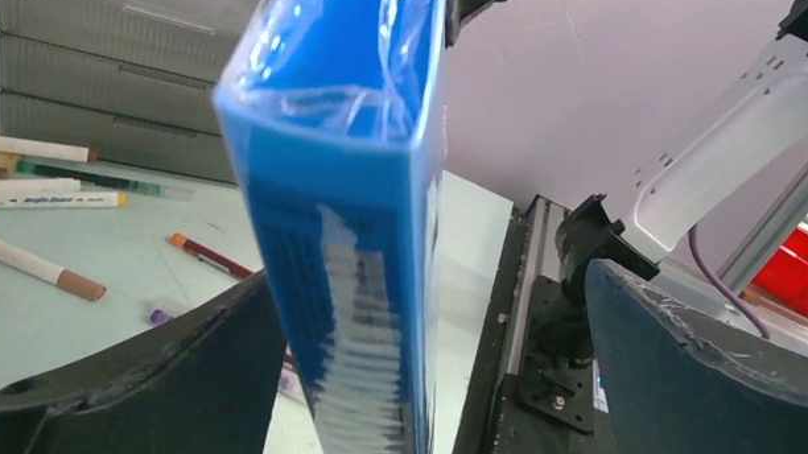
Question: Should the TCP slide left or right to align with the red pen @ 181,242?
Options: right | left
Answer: left

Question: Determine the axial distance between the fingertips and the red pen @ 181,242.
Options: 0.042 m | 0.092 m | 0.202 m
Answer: 0.202 m

